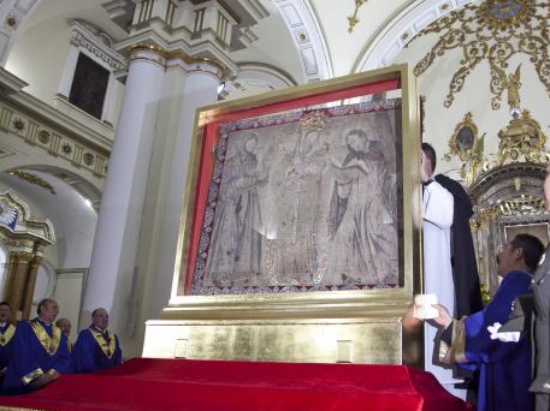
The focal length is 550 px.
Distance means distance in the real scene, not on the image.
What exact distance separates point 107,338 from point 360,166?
3151mm

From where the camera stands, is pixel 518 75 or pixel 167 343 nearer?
pixel 167 343

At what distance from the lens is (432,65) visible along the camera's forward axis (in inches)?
516

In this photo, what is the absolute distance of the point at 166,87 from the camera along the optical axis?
5.16m

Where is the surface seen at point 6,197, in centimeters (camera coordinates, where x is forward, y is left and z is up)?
(1401, 660, 20)

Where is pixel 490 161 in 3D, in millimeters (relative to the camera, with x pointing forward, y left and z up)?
(14381, -5695, 1161)

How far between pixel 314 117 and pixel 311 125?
45 mm

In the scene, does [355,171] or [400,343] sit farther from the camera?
[355,171]

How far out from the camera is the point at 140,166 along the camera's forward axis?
4838 millimetres

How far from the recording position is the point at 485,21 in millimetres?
12255

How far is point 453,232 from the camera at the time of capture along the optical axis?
2624 millimetres

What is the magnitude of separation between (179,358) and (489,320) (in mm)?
1286

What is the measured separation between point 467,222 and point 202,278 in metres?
1.30

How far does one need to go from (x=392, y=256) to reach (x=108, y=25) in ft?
40.2

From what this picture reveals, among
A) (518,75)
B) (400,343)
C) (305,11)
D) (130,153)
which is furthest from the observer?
(518,75)

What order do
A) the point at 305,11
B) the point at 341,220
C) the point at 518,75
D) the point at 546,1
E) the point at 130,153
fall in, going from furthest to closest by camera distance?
1. the point at 518,75
2. the point at 546,1
3. the point at 305,11
4. the point at 130,153
5. the point at 341,220

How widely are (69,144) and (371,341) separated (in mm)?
11528

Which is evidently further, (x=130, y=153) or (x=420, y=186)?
(x=130, y=153)

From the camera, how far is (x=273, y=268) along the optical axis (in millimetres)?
2496

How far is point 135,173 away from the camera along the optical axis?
4.80 meters

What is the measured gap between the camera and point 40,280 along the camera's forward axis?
48.0ft

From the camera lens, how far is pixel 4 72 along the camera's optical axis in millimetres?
9928

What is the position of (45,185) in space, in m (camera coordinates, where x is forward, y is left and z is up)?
(13.62, 5.52, 0.48)
